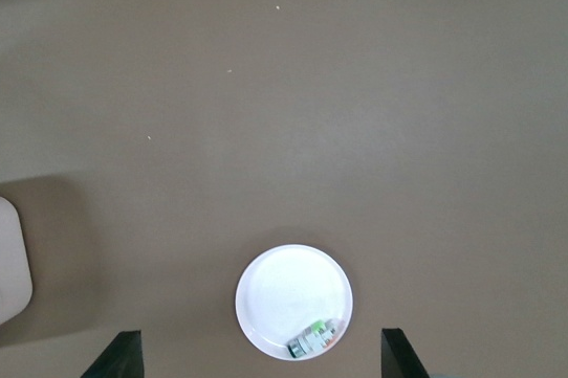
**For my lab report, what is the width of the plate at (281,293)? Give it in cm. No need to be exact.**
19 cm.

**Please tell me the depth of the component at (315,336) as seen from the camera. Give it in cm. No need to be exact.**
63 cm.

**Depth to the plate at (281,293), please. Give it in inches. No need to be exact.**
26 in.

